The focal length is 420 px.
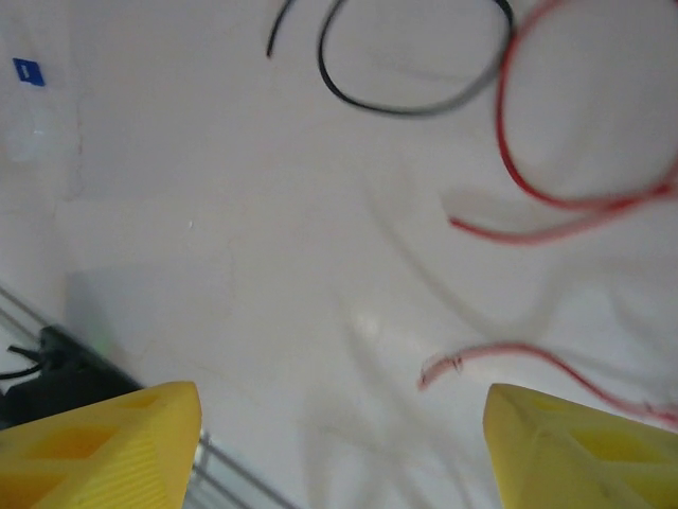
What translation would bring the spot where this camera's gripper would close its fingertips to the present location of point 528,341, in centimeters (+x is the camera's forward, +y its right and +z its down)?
(10.4, 9.0, 0.8)

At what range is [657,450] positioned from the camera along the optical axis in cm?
6.5

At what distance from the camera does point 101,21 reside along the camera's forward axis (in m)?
0.344

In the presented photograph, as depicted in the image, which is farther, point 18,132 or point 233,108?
point 18,132

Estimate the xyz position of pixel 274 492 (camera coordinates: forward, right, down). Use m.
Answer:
(0.305, -0.046, 0.176)

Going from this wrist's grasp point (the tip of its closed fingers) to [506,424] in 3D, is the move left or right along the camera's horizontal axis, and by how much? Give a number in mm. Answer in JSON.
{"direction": "right", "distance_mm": 33}

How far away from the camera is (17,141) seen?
1.379 ft

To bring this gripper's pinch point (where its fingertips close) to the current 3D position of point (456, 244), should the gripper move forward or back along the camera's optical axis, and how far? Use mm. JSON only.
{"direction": "forward", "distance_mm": 117}

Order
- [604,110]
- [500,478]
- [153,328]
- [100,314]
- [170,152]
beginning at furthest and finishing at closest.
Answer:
[100,314]
[153,328]
[170,152]
[604,110]
[500,478]

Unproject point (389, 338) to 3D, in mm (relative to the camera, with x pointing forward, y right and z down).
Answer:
(238, 30, 48)

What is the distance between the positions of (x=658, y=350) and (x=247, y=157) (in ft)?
0.799

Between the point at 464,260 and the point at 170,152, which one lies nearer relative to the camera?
the point at 464,260

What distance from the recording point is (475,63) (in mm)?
195

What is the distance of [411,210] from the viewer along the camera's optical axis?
0.725 feet

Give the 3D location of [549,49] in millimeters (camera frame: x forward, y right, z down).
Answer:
(178, 92, -89)

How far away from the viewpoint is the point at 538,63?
181 millimetres

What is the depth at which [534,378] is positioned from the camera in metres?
0.199

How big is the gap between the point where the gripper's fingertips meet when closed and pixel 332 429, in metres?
0.192

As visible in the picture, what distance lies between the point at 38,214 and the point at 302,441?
0.381 meters

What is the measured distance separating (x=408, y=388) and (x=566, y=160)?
142mm

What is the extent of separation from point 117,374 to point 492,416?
403mm

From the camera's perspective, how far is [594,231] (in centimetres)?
17.8

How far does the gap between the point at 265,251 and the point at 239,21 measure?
0.490 feet

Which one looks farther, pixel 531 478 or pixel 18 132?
pixel 18 132

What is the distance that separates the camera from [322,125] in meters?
0.243

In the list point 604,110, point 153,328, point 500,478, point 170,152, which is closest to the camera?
point 500,478
